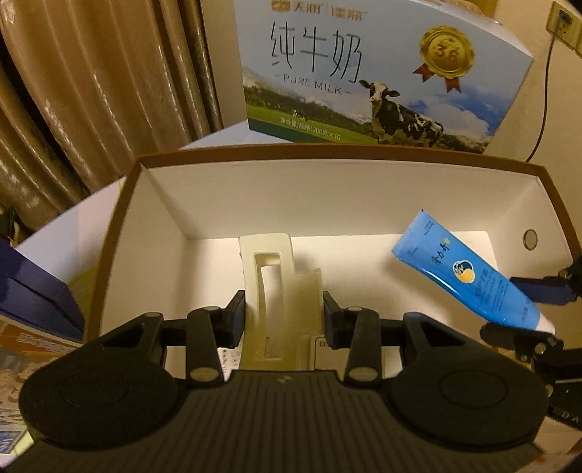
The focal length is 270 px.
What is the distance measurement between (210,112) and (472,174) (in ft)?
3.823

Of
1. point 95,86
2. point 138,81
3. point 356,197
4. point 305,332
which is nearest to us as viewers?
point 305,332

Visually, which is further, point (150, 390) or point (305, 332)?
point (305, 332)

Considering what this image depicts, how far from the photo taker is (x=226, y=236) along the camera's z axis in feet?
0.822

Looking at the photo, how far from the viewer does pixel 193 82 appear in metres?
0.917

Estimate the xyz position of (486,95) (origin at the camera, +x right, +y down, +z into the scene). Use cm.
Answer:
(17.1, -11.7, 16.1)

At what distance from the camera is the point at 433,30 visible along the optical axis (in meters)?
0.143

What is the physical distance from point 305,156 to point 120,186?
0.257 metres

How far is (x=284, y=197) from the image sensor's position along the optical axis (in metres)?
0.200

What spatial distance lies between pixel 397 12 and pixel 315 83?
0.364ft

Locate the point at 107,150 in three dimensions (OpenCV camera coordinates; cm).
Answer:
(-78.5, -37.2, 98.3)

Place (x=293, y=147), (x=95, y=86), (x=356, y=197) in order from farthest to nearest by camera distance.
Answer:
(x=95, y=86)
(x=356, y=197)
(x=293, y=147)

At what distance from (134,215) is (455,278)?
20.9cm

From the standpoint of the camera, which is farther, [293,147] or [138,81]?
[138,81]

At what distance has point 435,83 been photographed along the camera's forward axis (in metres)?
0.180

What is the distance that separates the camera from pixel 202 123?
1.105m

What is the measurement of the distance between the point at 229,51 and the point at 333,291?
2.600 feet

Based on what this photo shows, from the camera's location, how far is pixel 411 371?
0.186ft

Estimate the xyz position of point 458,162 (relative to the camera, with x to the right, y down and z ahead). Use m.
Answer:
(0.125, -0.052, 0.163)

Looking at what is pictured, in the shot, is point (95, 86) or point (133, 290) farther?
point (95, 86)

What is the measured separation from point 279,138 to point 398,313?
0.779 ft

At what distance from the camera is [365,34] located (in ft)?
0.571

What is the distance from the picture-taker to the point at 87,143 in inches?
34.45
